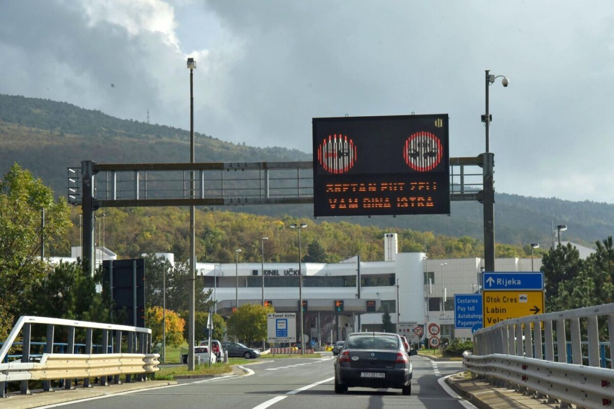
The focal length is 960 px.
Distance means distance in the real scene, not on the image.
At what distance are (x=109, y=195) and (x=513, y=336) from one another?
17.4 meters

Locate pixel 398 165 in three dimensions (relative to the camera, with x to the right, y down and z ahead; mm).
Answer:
(2700, -1158, 28172)

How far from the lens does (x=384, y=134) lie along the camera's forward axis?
1118 inches

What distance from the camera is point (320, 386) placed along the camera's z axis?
2345cm

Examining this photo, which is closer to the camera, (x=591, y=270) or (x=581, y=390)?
(x=581, y=390)

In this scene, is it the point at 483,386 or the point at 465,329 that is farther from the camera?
the point at 465,329

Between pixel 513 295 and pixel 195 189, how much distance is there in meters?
11.5

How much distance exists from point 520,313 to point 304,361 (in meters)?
36.6

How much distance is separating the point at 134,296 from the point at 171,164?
469cm

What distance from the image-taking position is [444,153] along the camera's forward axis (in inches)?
1117

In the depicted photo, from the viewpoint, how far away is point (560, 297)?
172ft

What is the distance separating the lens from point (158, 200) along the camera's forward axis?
3078 cm

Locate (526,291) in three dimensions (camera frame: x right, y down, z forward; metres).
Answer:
(5.74, 2.27, 25.11)

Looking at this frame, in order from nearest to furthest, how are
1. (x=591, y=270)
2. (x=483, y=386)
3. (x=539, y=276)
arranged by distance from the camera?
(x=483, y=386) → (x=539, y=276) → (x=591, y=270)

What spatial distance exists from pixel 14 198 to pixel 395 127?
18305 mm

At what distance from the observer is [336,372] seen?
20125 millimetres

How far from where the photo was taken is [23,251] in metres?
37.8

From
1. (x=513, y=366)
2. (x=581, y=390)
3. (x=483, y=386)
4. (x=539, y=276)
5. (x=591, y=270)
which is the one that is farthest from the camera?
(x=591, y=270)

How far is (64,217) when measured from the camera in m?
40.4

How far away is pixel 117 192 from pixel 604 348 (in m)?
17.5

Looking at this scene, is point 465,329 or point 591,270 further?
point 591,270

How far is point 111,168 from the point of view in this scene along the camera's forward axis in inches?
1226

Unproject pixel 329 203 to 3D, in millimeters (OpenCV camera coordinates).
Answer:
(656, -15, 28266)
